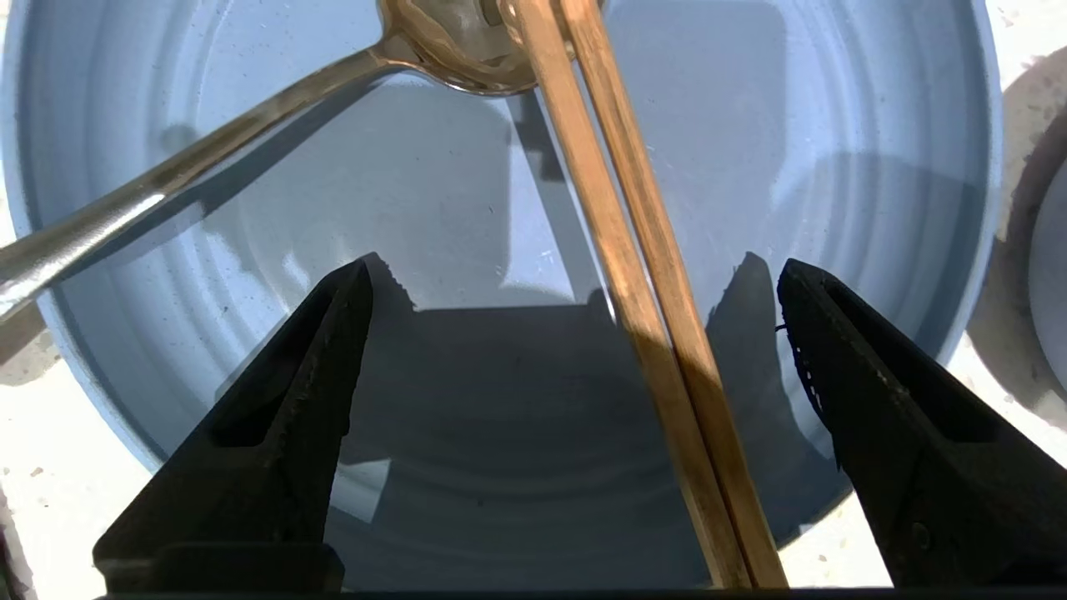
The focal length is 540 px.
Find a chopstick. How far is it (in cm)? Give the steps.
Position in the image: (683, 386)
Edges: (615, 305), (686, 280)
Span in the image = √((686 - 615)² + (305 - 280)²) = 75 px
Physical span ≈ 1.6 cm
Depth = focal length · physical span / span in the image = 540 · 1.6 / 75 = 11.5 cm
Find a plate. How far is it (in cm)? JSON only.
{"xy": [817, 105], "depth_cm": 13.3}
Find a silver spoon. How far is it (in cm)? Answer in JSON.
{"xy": [446, 40], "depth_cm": 12.2}
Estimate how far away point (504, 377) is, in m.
0.132
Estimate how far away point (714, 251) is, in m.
0.134
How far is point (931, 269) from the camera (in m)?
0.120
